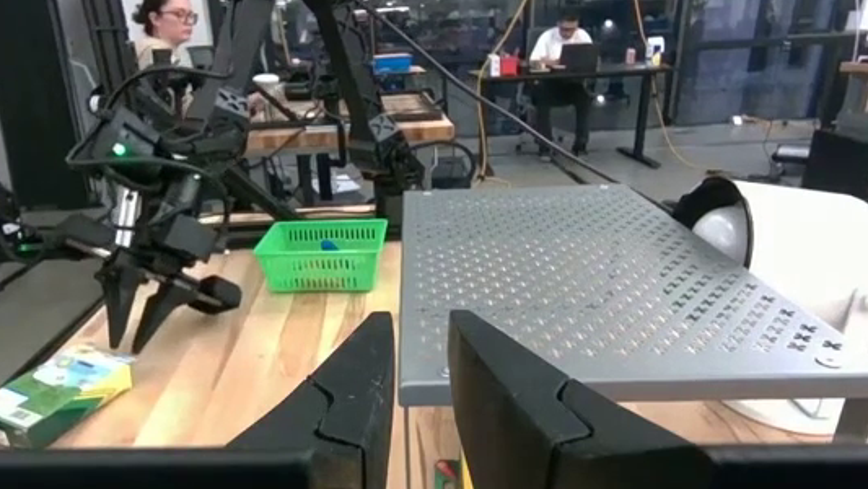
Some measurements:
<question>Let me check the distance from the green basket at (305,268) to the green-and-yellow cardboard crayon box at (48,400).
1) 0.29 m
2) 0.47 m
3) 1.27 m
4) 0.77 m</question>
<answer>1)</answer>
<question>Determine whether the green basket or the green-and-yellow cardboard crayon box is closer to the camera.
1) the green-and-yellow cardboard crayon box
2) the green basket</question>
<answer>1)</answer>
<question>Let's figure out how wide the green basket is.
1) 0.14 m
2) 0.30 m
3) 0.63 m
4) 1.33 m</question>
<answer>1)</answer>
